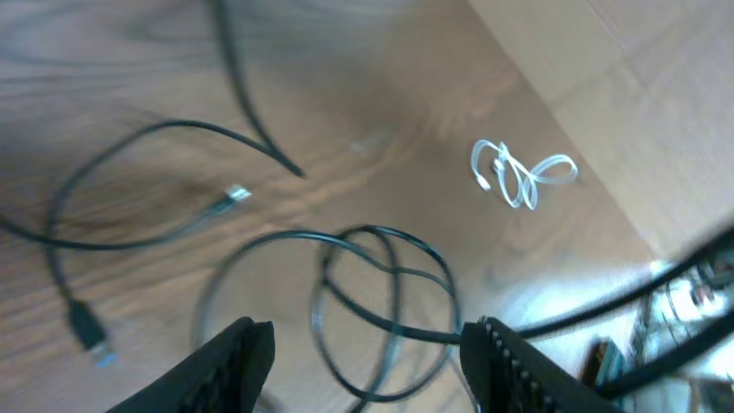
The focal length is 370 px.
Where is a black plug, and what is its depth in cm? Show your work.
Pixel: (87, 328)
Opposite edges: (71, 304), (109, 362)
Apparent size = sqrt((109 - 71)^2 + (362 - 304)^2) = 69 px
Actual size ≈ 4.8 cm
Depth = focal length * actual size / apparent size = 370 * 4.8 / 69 = 25.7 cm
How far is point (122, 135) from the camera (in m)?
0.32
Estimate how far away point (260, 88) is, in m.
0.42
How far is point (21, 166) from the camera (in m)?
0.28
